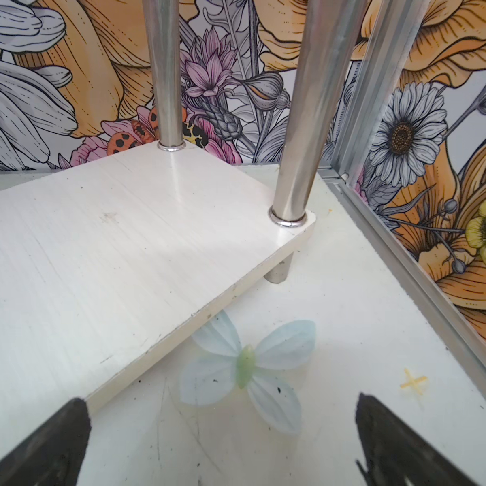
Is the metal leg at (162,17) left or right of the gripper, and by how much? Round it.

2 in to the left, more or less.

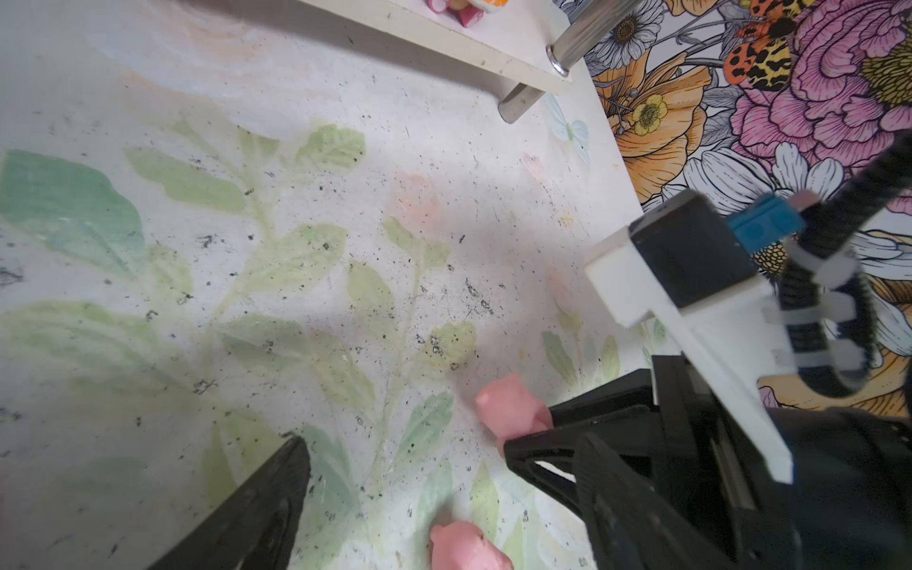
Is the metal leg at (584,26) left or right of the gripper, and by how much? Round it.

5 in to the right, more or less.

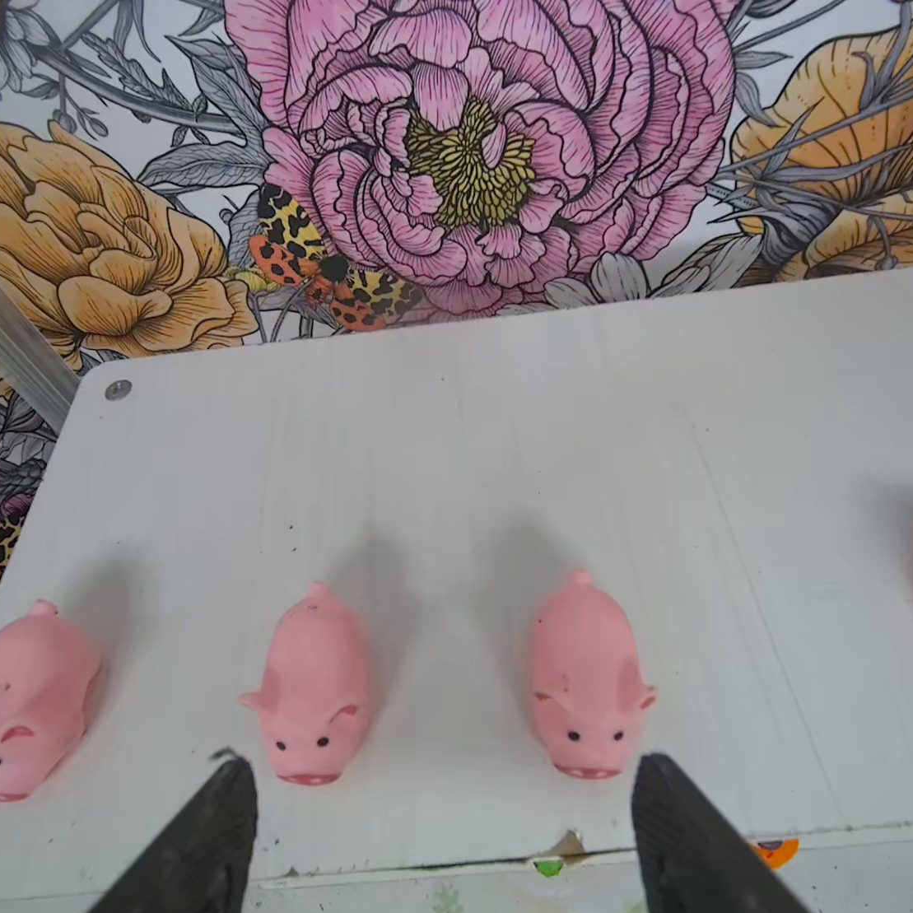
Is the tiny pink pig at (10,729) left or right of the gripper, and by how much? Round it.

5 in to the left, more or less.

